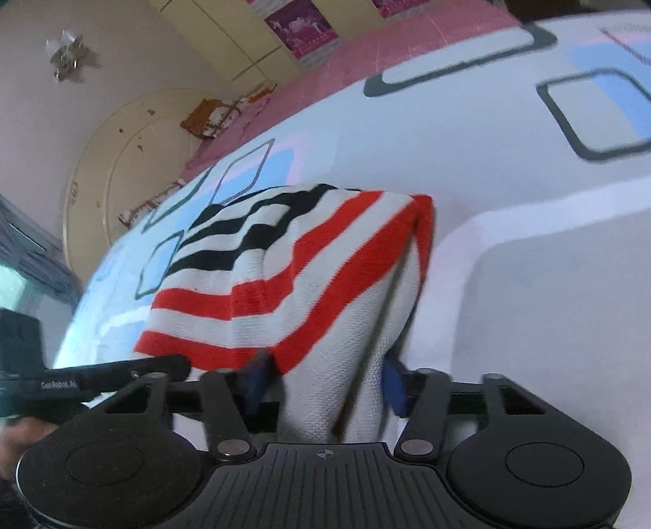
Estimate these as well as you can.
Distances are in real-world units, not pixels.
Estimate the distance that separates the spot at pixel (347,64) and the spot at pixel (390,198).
1.373 m.
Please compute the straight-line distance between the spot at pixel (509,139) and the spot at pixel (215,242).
0.229 m.
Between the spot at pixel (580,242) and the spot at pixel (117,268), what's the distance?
0.798 m.
